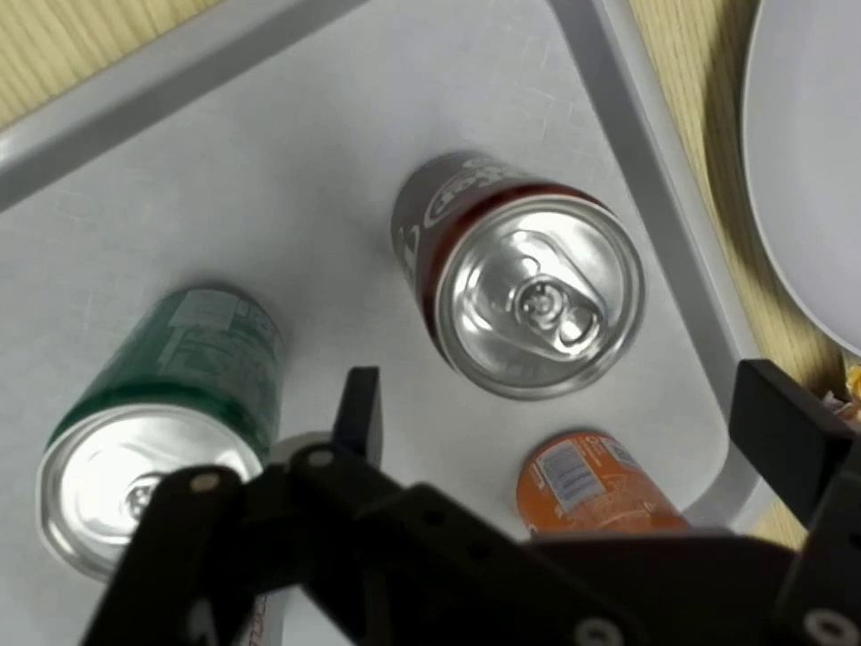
Q: What's the camera's distance to the orange can @ column 586, row 490? Use m.
A: 0.253
Q: gripper aperture needed for the lid @ column 542, row 283? Use m.
A: 0.051
Q: Is the grey tray @ column 243, row 196 nearer to the camera than the green Sprite can @ column 175, row 409, or the other way round?
A: green Sprite can
Q: Between the grey tray @ column 243, row 196 and the orange can @ column 586, row 490, what's the distance? Use m.
A: 0.171
